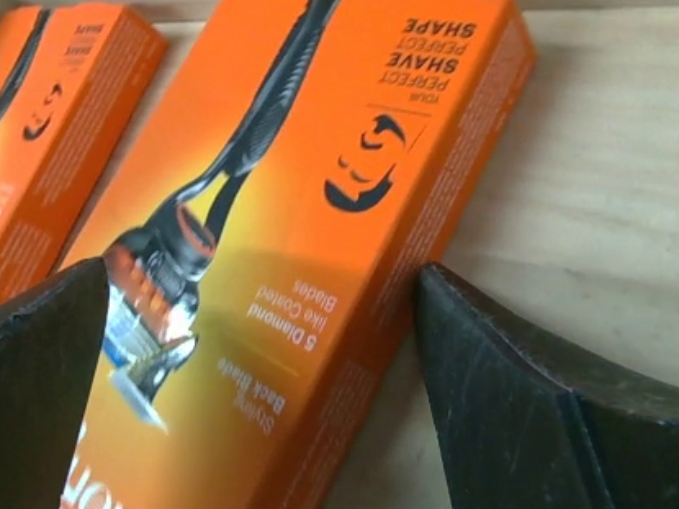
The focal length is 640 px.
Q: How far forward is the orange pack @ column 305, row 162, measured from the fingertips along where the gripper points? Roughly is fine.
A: 3 cm
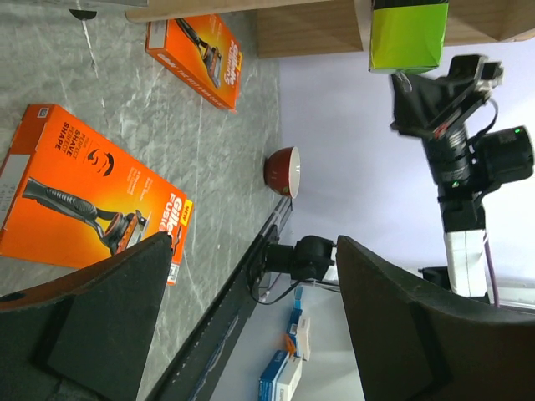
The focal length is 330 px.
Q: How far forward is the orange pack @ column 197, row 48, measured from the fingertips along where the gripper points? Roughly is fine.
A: 29 cm
